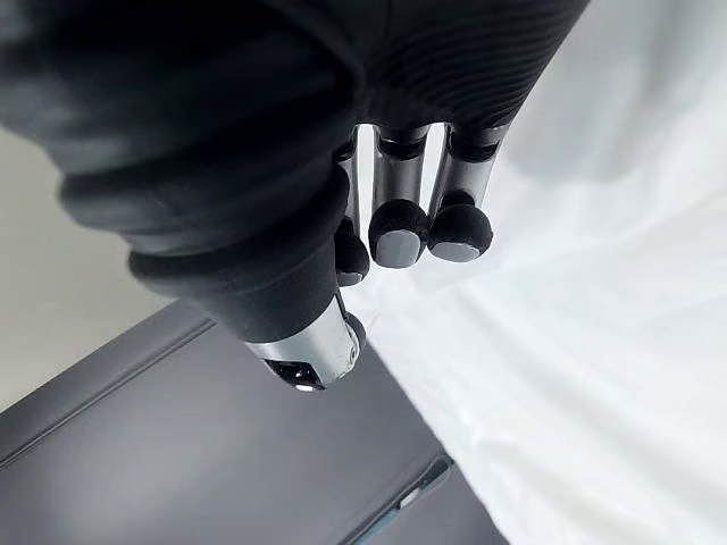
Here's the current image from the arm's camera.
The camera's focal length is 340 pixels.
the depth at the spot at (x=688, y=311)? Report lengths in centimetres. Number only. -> 16.9
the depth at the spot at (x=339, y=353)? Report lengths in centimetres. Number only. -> 10.4
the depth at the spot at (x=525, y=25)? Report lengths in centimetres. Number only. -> 6.1
